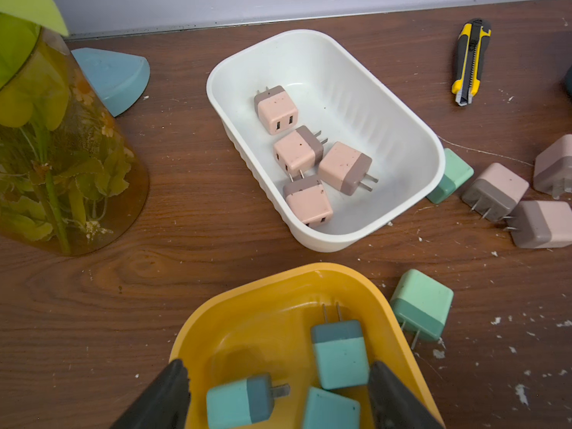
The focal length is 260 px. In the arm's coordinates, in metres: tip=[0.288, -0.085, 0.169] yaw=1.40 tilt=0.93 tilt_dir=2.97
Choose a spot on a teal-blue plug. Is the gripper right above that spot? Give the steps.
Teal-blue plug: pixel (240, 402)
Where the gripper would land: (274, 361)
Gap right in the picture ~ -0.023 m
Gap up in the picture ~ -0.023 m
Picture right, in the arm's axes = (cos(yaw), sin(yaw)) = (cos(1.40), sin(1.40)) = (0.170, 0.985)
Picture up, in the arm's axes = (-sin(yaw), cos(yaw)) = (-0.985, 0.170)
Move = gap right * picture right + gap up * picture up = -0.023 * (0.170, 0.985) + (-0.023) * (-0.985, 0.170) = (0.019, -0.027) m
Target = tip + move = (0.288, -0.085) + (0.019, -0.027) = (0.307, -0.112) m
Distance to move = sqrt(0.019**2 + (-0.027)**2) = 0.033 m
Lined up (within 0.02 m)? 0.033 >= 0.02, so no
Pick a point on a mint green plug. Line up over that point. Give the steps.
Mint green plug: pixel (458, 172)
Where the gripper would land: (274, 361)
Gap right in the picture ~ 0.197 m
Gap up in the picture ~ 0.167 m
Picture right, in the arm's axes = (cos(yaw), sin(yaw)) = (cos(1.40), sin(1.40)) = (0.170, 0.985)
Picture up, in the arm's axes = (-sin(yaw), cos(yaw)) = (-0.985, 0.170)
Move = gap right * picture right + gap up * picture up = 0.197 * (0.170, 0.985) + 0.167 * (-0.985, 0.170) = (-0.131, 0.222) m
Target = tip + move = (0.288, -0.085) + (-0.131, 0.222) = (0.157, 0.137) m
Distance to move = sqrt((-0.131)**2 + 0.222**2) = 0.258 m
Lined up already (within 0.02 m)? 0.258 >= 0.02, so no
